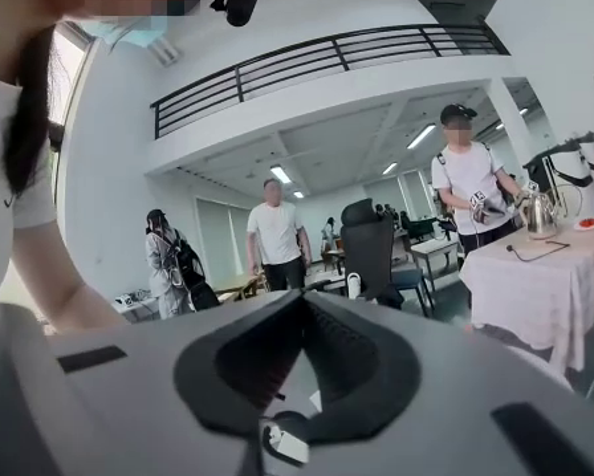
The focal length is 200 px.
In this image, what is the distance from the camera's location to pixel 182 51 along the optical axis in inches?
96.35

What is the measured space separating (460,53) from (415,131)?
73.18 inches

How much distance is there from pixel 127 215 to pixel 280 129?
2.305 m

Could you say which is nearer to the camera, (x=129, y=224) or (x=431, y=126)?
(x=129, y=224)

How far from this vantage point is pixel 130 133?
2.197 m

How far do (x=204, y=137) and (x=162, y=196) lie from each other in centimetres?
129.2

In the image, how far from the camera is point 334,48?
2.004 metres

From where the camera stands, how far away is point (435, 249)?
71.73 inches

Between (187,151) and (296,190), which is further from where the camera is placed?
(296,190)

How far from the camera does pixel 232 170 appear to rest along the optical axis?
3.786m

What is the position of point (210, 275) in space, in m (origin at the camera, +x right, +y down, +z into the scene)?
(-1.736, 0.780, 3.958)

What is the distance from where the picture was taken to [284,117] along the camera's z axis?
2.098 meters

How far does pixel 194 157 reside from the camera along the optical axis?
8.150 ft

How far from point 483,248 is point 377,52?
2.915m

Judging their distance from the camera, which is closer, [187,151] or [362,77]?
[362,77]

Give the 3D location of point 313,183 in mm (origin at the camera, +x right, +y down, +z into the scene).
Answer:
(410, -1355, 4869)

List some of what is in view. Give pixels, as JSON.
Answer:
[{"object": "kettle", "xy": [538, 212]}]

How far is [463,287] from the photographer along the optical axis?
1.713 m
